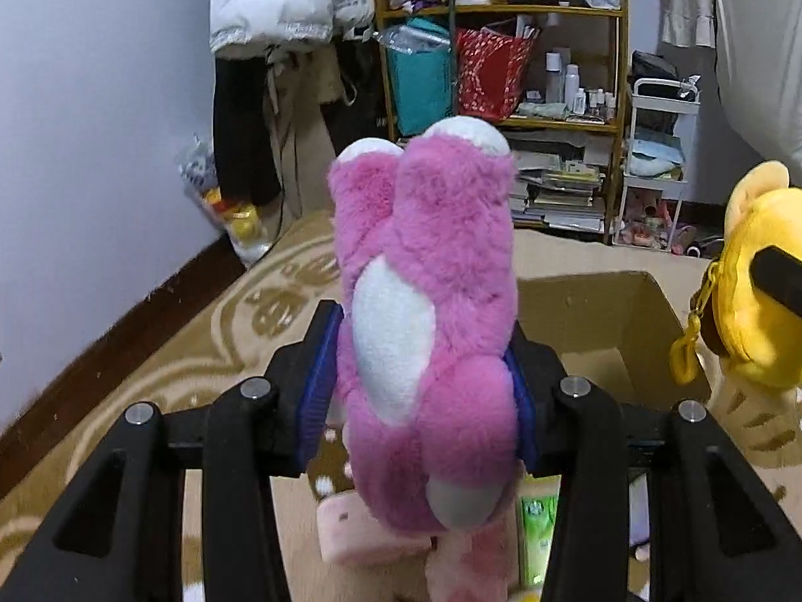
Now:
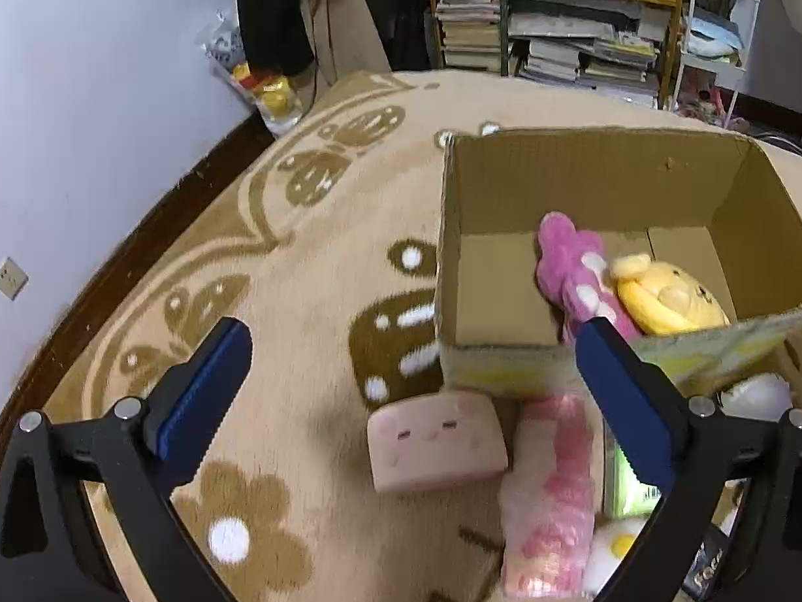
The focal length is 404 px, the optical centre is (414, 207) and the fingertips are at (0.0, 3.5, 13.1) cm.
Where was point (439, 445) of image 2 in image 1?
[373, 525]
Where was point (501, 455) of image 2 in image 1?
[424, 535]
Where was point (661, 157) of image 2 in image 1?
[560, 297]
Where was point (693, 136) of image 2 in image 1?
[585, 281]
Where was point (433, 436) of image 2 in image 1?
[369, 518]
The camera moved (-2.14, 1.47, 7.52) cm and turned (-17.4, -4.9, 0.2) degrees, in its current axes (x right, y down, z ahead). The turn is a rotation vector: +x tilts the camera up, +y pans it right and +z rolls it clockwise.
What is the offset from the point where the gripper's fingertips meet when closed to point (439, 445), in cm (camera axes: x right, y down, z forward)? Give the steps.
In image 1: (373, 525)
Lens distortion: too large to triangulate
Estimated depth ≈ 18.8 cm
Right of the camera ≈ 1.3 cm
Down from the camera ≈ 12.7 cm
Offset = (right, down, depth) - fingertips = (1.3, 12.7, 18.8) - (0.0, 3.5, 13.1) = (1.3, 9.2, 5.7) cm
If I closed now, would that point be between the fingertips? no
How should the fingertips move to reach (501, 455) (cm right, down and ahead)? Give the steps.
In image 1: (424, 535)
Lens distortion: too large to triangulate
Estimated depth ≈ 19.2 cm
Right of the camera ≈ 4.9 cm
Down from the camera ≈ 13.9 cm
Offset = (right, down, depth) - fingertips = (4.9, 13.9, 19.2) - (0.0, 3.5, 13.1) = (4.9, 10.4, 6.1) cm
If I closed now, would that point be between the fingertips? no
